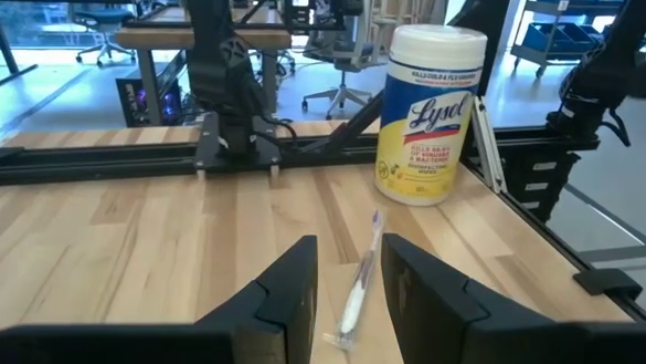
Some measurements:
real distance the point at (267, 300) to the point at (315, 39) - 3.00 meters
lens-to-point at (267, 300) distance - 0.07 meters
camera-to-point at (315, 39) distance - 2.84 meters
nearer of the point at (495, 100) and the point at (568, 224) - the point at (568, 224)
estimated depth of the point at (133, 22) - 1.70 meters
